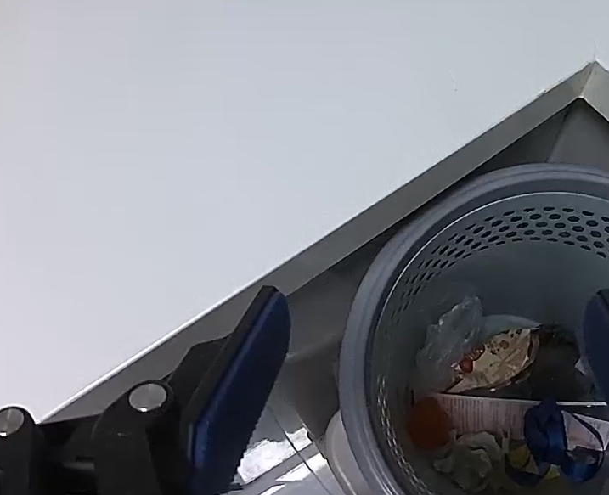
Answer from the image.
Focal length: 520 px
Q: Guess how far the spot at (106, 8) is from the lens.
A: 340 mm
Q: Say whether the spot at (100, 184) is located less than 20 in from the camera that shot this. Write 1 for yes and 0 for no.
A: 1
